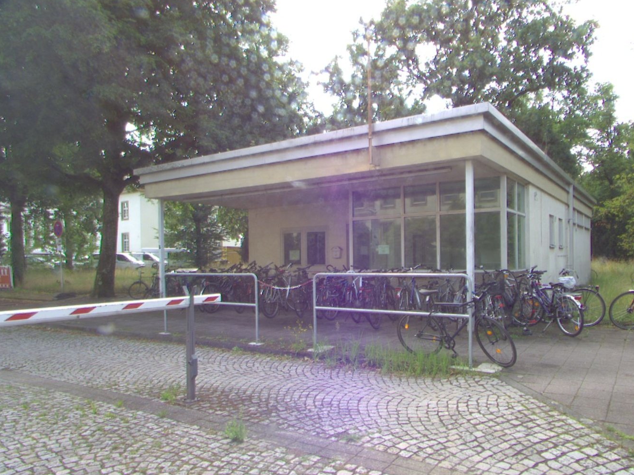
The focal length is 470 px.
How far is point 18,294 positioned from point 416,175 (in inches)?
710

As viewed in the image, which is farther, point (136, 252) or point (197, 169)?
point (136, 252)

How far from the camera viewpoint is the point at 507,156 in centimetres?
927

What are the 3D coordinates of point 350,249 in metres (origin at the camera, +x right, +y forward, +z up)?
(0.86, 11.92, -0.30)

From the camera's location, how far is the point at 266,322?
402 inches

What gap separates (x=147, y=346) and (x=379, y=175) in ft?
18.0

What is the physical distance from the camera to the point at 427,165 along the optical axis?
8765 mm

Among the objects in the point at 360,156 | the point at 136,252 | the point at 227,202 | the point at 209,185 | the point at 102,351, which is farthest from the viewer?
the point at 136,252

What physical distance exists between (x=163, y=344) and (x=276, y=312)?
9.67 feet

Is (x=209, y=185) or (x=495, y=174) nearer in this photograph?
(x=495, y=174)

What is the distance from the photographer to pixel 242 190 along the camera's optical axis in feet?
38.9

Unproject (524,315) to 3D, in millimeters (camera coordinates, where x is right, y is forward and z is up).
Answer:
(3535, 7748, -1279)

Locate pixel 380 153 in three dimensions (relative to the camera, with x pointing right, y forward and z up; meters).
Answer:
(1.24, 9.13, 1.55)

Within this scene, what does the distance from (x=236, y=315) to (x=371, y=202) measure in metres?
4.57

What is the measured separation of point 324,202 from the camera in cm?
1482

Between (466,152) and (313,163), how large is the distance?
3.34 metres

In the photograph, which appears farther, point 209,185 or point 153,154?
point 153,154

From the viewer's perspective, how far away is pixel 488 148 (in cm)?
828

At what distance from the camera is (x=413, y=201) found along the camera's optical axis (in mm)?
14381

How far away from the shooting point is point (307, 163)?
1022cm

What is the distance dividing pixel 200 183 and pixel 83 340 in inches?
180

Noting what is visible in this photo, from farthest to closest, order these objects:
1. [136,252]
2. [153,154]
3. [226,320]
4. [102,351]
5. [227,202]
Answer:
[136,252] → [153,154] → [227,202] → [226,320] → [102,351]

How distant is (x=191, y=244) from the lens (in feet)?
143
